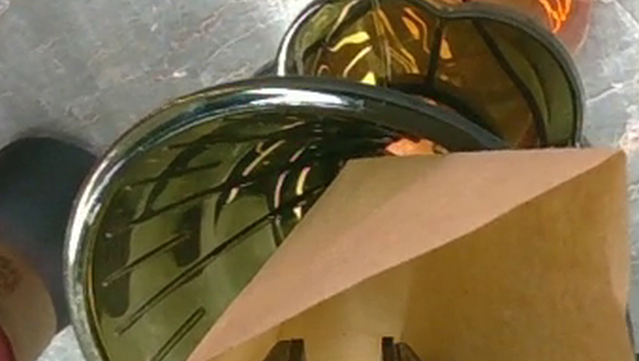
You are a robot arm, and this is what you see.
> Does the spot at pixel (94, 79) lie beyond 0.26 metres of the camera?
Yes.
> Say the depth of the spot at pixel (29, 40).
0.382 metres.
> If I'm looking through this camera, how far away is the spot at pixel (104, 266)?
0.156 metres.
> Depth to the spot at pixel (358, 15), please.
0.188 metres.
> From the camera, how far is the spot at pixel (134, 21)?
0.362 metres.
